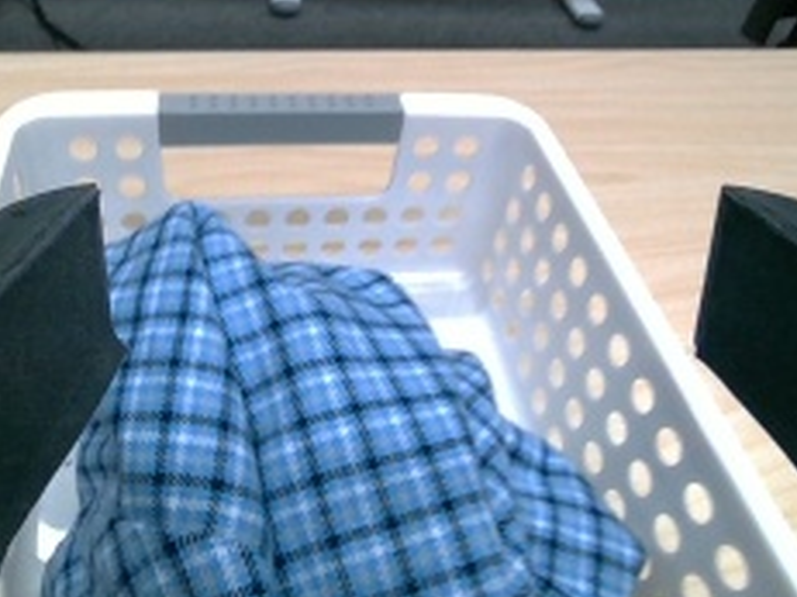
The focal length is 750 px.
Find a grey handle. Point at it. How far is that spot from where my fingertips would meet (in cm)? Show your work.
Where the fingertips would meet: at (404, 239), depth ≈ 11.4 cm
Grey handle: at (205, 119), depth ≈ 23.8 cm
Ahead = object depth − fingertip depth = 23.8 − 11.4 = 12.4 cm
Right of the fingertips ≈ -5.3 cm
Down from the fingertips ≈ -3.0 cm
Distance = √(ahead² + right² + down²) = √(12.4² + (-5.3)² + (-3.0)²) = 13.8 cm
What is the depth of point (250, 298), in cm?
16.2
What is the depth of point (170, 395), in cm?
14.2
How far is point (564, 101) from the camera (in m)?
0.403
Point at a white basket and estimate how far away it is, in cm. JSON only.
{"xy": [484, 232], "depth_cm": 27.9}
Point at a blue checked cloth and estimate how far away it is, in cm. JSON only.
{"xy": [308, 471], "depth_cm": 14.0}
